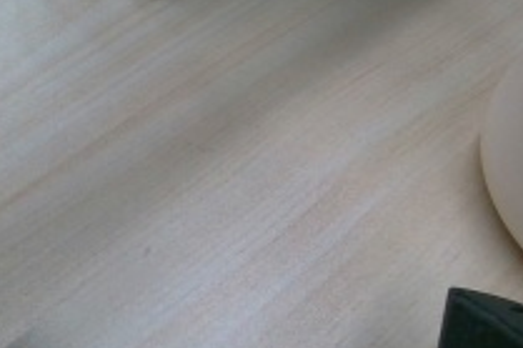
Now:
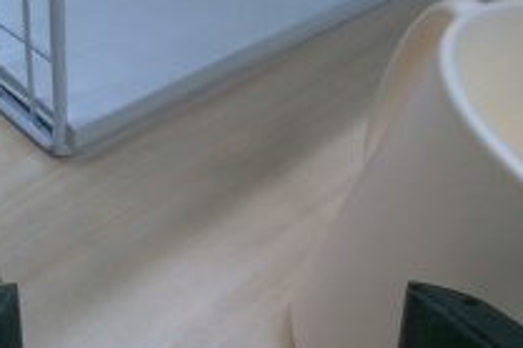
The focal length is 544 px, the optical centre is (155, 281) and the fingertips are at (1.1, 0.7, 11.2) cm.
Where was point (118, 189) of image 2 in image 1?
[230, 21]
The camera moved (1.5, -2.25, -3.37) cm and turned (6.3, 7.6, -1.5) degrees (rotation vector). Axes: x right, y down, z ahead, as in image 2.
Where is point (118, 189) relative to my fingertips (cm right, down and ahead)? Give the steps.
In image 1: (230, 21)
Lens distortion: small
Corrected for the turn = (230, 21) rotated by (-6.3, -7.6, 1.5) degrees = (161, 94)
Disparity in y = 94 − 189 = -95 px
Pixels from centre = 94 − 281 = -187 px
Depth = (focal length × move down − pixels from centre × move ahead) / disparity = (544 × (-2.25) − (-187) × (-3.37)) / (-95) = (-1224 − 630.19) / (-95) = -1854.19 / (-95) = 19.5 cm
Right of the camera = (x − centre x) × depth / focal length = (118 − 155) × 19.5 / 544 = -1.3 cm
Down from the camera = (y − centre y) × depth / focal length = (189 − 281) × 19.5 / 544 = -3.3 cm
From the fingertips = (right, down, depth) − fingertips = (-1.3, -3.3, 19.5) − (1.1, 0.7, 11.2) = (-2.4, -4.0, 8.3) cm
Is that point where the fingertips would close? no
